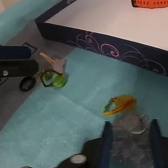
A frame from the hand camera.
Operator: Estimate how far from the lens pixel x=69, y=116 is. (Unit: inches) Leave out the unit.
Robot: 6.2
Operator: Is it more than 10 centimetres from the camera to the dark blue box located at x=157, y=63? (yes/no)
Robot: yes
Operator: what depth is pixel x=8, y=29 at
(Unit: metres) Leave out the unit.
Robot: 0.355
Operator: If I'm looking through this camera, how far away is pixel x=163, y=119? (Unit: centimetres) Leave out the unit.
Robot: 12.3
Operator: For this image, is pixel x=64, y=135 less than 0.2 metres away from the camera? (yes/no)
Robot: yes
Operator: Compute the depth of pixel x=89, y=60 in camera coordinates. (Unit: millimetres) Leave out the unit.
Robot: 196
